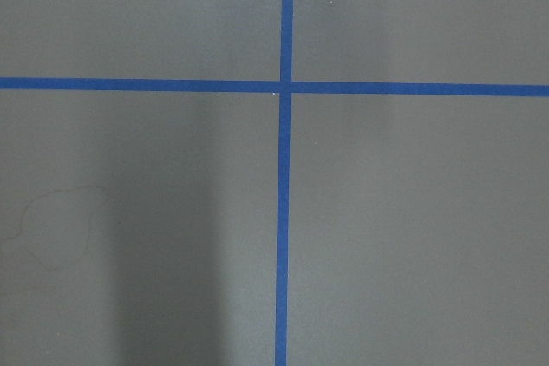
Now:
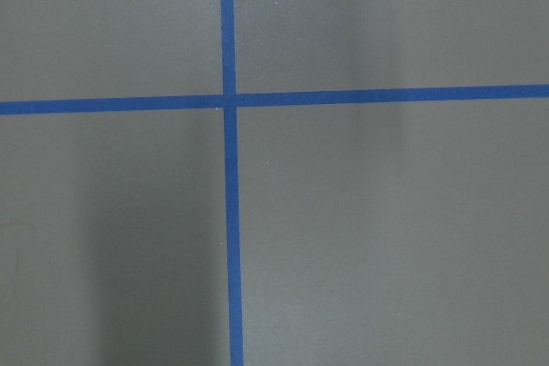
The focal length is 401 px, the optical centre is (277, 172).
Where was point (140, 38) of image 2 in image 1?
[207, 27]
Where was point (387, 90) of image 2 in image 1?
[424, 84]
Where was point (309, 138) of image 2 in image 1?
[353, 123]
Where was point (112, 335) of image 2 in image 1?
[171, 289]
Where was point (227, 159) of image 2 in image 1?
[280, 138]
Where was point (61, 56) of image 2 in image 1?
[136, 40]
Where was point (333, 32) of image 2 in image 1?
[379, 30]
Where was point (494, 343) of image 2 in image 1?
[505, 310]
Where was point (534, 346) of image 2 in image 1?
[540, 314]
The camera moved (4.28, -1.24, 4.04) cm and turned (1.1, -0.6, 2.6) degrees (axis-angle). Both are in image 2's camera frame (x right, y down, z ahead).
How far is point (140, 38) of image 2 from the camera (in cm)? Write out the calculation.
Match in image 1: (207, 27)
Lens distortion: small
Without the rotation = (207, 27) rotated by (-1.1, 0.6, -2.6) degrees = (205, 39)
Shift in x = 205 - 140 = 65 px
Pixels from centre = 205 - 277 = -72 px
Depth = (focal length * move right - pixels from centre * move ahead) / shift = (401 * 4.28 - (-72) * 4.04) / 65 = (1716.28 - (-290.88)) / 65 = 2007.16 / 65 = 30.9 cm
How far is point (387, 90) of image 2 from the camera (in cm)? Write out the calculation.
Match in image 1: (424, 84)
Lens distortion: small
Without the rotation = (424, 84) rotated by (-1.1, 0.6, -2.6) degrees = (424, 85)
Shift in x = 424 - 387 = 37 px
Pixels from centre = 424 - 277 = 147 px
Depth = (focal length * move right - pixels from centre * move ahead) / shift = (401 * 4.28 - 147 * 4.04) / 37 = (1716.28 - 593.88) / 37 = 1122.4 / 37 = 30.3 cm
